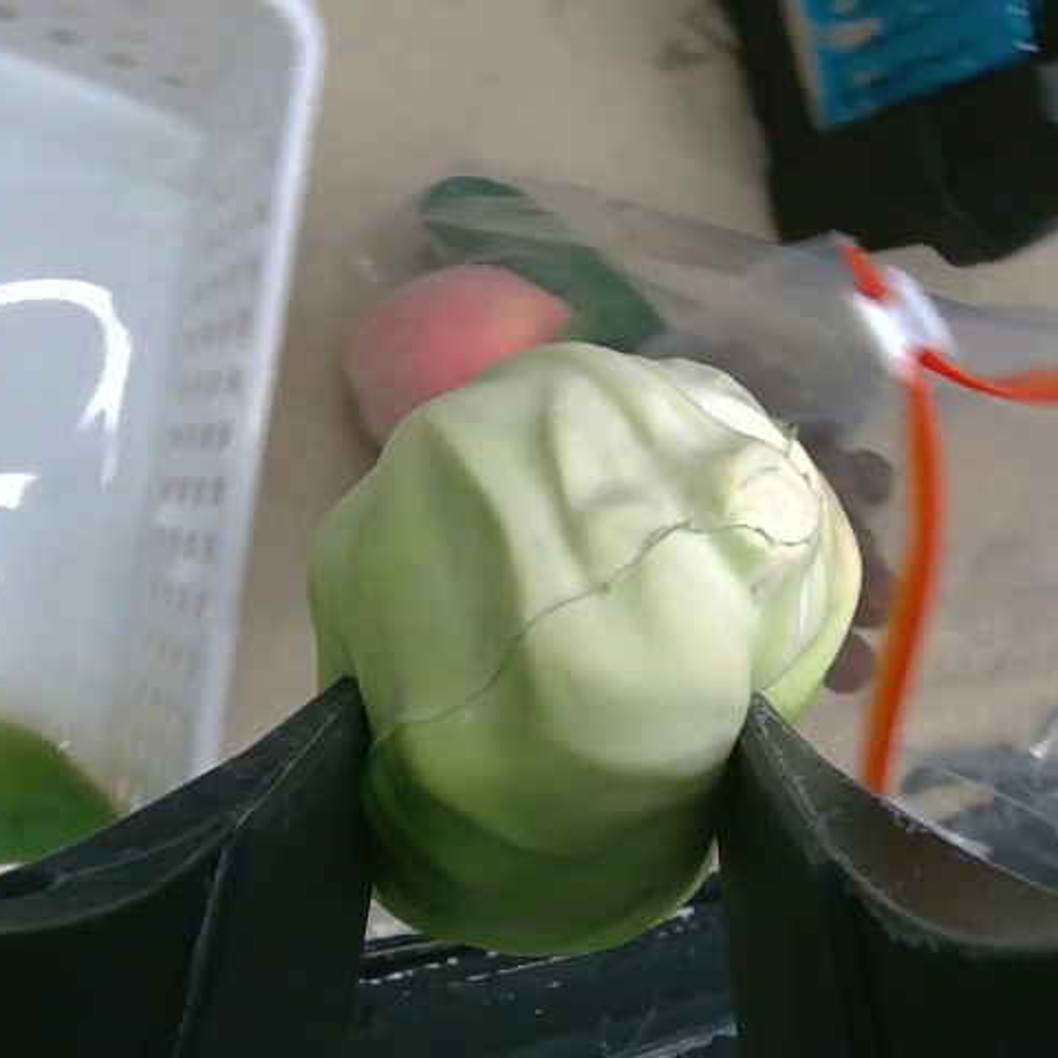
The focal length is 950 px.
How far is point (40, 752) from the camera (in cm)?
25.1
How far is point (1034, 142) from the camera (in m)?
0.337
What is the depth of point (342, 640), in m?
0.132
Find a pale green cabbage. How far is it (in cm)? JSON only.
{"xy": [585, 560], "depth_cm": 11.5}
